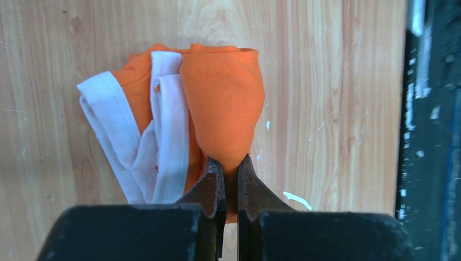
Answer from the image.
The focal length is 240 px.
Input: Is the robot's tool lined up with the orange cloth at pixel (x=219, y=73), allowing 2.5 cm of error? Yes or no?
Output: no
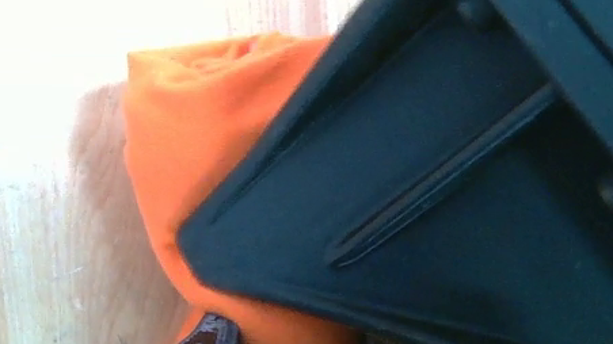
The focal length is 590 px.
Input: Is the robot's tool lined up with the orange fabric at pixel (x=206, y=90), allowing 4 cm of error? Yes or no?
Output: no
